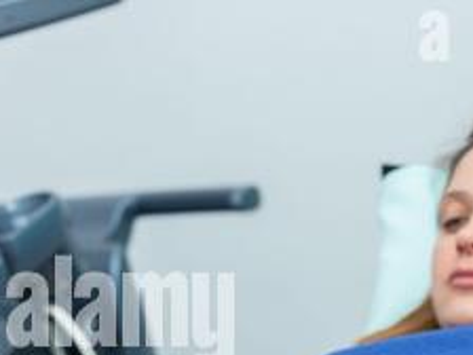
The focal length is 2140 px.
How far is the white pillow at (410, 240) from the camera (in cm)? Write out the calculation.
Edge pixels: (411, 164), (387, 328)
Actual span ≈ 14.0 cm
Span in the image = sqrt((411 - 387)^2 + (328 - 164)^2) = 166 px
Depth = focal length * actual span / span in the image = 2140 * 14.0 / 166 = 180.5 cm
